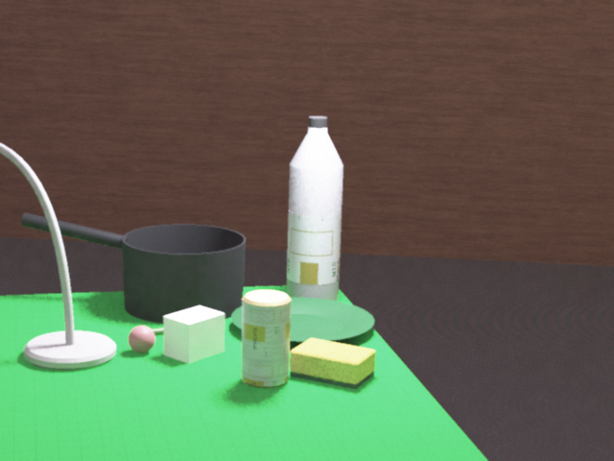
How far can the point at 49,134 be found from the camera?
5.158m

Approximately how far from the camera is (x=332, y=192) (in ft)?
6.539

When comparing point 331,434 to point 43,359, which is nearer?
point 331,434

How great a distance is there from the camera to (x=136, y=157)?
515.3cm

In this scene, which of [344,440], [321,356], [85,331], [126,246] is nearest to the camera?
[344,440]

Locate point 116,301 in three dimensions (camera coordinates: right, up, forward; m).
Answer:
(-0.316, -0.117, 2.035)

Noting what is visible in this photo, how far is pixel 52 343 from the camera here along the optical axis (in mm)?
1766

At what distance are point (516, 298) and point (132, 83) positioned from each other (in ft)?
5.914

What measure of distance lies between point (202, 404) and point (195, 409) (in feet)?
0.063

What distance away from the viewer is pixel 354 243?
5.174 meters

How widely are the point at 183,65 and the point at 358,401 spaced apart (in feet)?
11.761

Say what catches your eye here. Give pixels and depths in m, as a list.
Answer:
- can (265,338): 1.646 m
- bottle (315,216): 1.993 m

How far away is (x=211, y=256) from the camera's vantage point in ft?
6.262

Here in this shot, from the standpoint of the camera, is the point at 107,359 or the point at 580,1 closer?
the point at 107,359

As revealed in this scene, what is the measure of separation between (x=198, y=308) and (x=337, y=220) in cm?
32.1

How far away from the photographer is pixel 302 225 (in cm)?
200.1

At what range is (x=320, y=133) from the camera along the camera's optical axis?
6.530ft

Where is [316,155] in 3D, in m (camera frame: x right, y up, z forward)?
(0.015, 0.122, 1.981)
